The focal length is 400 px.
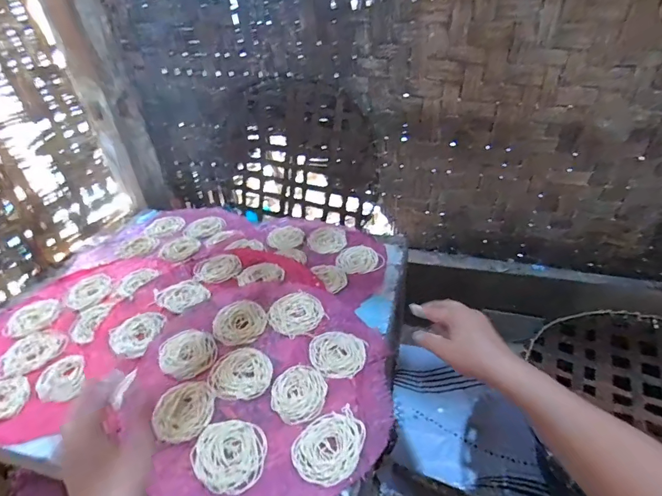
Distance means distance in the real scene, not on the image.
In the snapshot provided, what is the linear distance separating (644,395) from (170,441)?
1.916 feet

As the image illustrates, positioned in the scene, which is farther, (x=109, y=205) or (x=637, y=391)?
(x=109, y=205)

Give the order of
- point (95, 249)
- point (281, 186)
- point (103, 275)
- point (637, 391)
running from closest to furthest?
1. point (637, 391)
2. point (103, 275)
3. point (95, 249)
4. point (281, 186)

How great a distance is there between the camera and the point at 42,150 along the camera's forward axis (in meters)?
0.89

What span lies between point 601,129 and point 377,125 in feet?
1.32

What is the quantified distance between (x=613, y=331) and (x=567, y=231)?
325 mm

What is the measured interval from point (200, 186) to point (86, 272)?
1.456 ft

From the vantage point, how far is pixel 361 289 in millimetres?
668

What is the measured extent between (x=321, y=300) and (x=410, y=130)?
1.396 ft

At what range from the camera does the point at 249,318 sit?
1.965ft

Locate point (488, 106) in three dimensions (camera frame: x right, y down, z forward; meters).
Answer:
(0.297, -0.268, 0.761)

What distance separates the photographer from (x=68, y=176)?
0.95m

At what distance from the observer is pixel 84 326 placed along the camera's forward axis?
2.064 feet

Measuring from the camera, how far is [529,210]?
848 mm

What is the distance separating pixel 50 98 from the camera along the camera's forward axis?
2.939ft

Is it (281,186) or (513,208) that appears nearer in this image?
(513,208)

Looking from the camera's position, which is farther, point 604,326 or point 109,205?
point 109,205

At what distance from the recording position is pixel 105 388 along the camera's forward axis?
0.37m

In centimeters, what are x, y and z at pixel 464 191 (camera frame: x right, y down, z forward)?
(28.9, -12.2, 87.1)

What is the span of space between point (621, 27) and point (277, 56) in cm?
60.1

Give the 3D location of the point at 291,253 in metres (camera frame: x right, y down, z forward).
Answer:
(-0.074, 0.010, 0.744)

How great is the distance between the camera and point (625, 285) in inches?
33.07

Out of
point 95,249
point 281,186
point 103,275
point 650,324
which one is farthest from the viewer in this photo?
point 281,186
